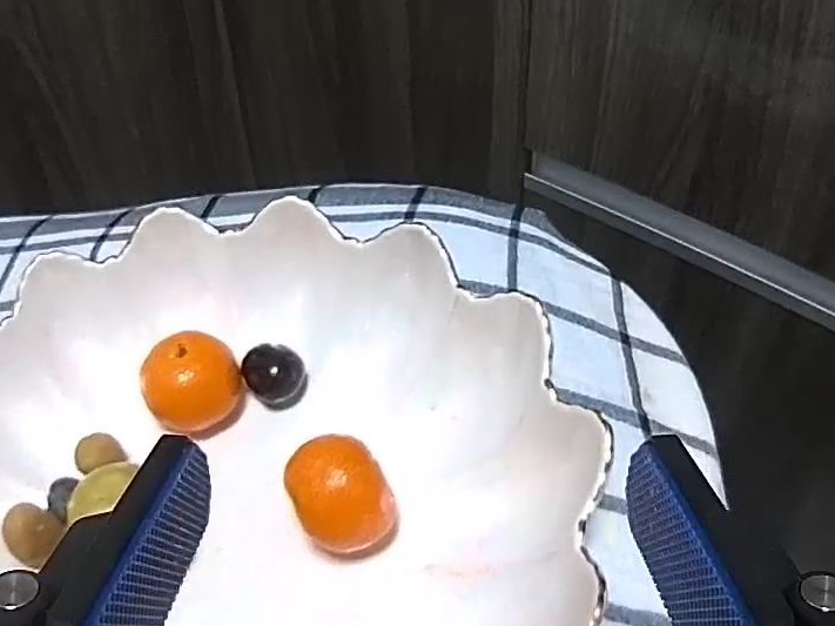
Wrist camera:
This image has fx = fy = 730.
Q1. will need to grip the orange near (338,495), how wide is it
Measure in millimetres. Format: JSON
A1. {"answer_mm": 34}

